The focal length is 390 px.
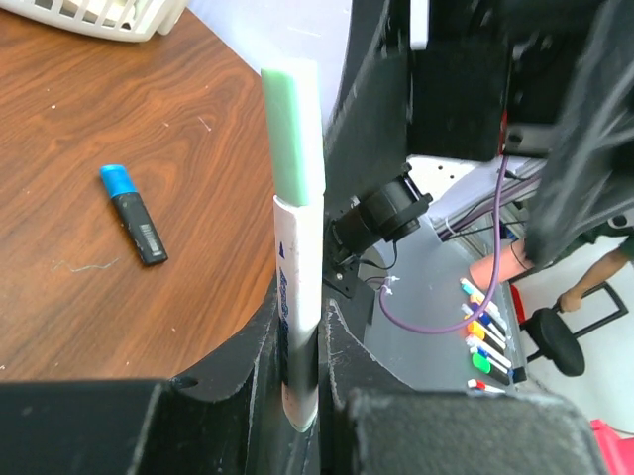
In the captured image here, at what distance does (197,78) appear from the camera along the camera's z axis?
1.834 ft

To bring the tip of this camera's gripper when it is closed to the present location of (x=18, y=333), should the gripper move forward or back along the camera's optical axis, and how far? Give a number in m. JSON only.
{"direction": "forward", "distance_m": 0.119}

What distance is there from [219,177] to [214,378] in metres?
0.441

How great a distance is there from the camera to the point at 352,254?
1.846 feet

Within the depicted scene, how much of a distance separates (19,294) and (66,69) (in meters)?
0.262

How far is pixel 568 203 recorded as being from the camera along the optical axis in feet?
0.321

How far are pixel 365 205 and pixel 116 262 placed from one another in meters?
0.308

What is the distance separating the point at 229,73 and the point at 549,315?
178.1cm

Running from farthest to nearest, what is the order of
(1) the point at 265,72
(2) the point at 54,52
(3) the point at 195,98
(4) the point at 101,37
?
1. (3) the point at 195,98
2. (4) the point at 101,37
3. (2) the point at 54,52
4. (1) the point at 265,72

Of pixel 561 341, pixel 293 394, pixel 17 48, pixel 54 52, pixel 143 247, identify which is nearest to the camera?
pixel 293 394

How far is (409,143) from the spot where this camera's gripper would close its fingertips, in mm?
94

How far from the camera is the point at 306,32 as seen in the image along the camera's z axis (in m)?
0.687

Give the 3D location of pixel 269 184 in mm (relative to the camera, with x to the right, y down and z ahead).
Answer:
(-76, -80, 551)

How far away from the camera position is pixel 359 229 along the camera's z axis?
0.540 m

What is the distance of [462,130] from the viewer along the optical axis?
0.552 feet

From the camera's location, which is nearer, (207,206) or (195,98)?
(207,206)

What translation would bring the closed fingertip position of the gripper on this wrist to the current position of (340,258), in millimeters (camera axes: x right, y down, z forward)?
(32, 1, 404)

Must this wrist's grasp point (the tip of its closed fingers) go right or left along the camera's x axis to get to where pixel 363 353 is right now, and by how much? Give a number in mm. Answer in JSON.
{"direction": "right", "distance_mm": 17}

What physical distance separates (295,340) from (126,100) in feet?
1.445

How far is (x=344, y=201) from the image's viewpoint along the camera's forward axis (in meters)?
0.145

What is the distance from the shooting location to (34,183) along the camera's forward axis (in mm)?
326

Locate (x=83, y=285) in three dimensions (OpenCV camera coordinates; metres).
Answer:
(-0.196, 0.037, 0.313)

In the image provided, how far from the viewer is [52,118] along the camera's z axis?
36.9 cm

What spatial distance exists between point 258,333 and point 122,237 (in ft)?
1.008

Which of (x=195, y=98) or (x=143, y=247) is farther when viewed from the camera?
(x=195, y=98)

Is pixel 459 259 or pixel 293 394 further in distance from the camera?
pixel 459 259

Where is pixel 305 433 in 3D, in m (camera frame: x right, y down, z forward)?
(-0.018, 0.191, 0.379)
